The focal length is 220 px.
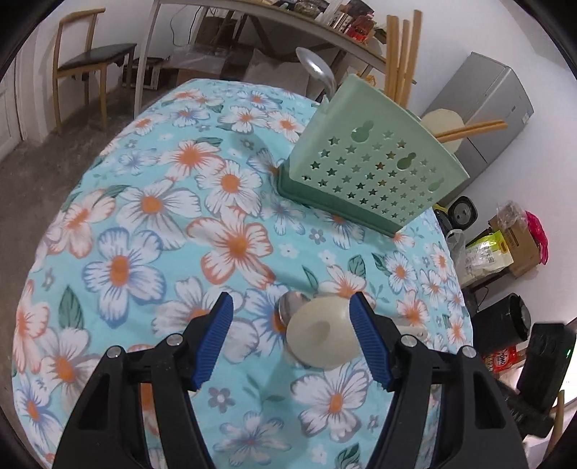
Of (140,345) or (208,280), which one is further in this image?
(208,280)

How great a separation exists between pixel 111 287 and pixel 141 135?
0.18 meters

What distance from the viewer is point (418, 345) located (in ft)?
0.23

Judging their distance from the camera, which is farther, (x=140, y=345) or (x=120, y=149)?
(x=120, y=149)

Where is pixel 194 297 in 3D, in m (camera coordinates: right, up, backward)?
(-0.062, -0.035, -0.134)

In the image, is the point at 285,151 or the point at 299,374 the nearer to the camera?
the point at 299,374

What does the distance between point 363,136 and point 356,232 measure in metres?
0.12

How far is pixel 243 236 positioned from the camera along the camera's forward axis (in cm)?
17.3

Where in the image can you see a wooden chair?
(90, 61)

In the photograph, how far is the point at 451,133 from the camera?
0.17m

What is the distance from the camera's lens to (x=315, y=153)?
18.9 centimetres

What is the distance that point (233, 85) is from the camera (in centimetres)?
31.8

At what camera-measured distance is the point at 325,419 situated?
0.12 m

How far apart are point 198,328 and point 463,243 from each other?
4.562ft

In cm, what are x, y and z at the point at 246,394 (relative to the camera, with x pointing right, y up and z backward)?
(-2.7, -9.7, -11.6)

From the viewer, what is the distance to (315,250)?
0.21 m

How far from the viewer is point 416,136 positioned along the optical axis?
160mm

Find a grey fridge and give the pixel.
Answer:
(483, 108)

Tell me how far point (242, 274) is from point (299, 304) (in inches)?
1.93

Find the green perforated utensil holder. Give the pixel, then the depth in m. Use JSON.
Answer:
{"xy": [368, 170], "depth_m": 0.200}
